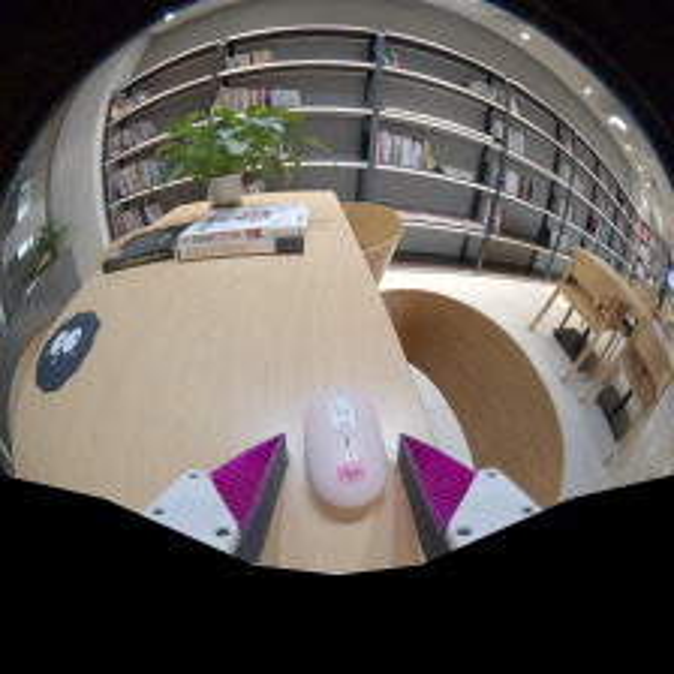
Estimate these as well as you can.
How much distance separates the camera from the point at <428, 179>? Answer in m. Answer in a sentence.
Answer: Relative to the camera, the point at <428, 179> sits at a depth of 1.858 m.
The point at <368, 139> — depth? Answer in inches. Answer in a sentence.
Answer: Relative to the camera, the point at <368, 139> sits at a depth of 59.8 in.
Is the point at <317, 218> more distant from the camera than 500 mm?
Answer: Yes.
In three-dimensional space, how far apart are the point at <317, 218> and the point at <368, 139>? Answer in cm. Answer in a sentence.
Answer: In the real scene, the point at <317, 218> and the point at <368, 139> are separated by 143.4 cm, point to point.
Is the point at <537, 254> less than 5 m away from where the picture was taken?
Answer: Yes.
